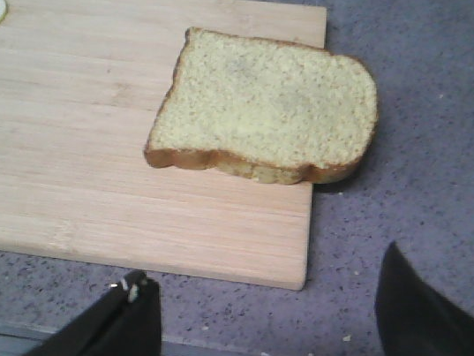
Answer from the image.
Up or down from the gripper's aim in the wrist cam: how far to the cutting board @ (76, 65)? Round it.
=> 4 cm up.
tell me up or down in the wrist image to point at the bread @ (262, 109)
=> Up.
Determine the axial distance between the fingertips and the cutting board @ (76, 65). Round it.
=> About 24 cm.
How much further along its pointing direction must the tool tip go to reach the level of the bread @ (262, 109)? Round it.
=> About 19 cm.
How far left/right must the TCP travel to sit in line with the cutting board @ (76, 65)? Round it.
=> 14 cm to the left.
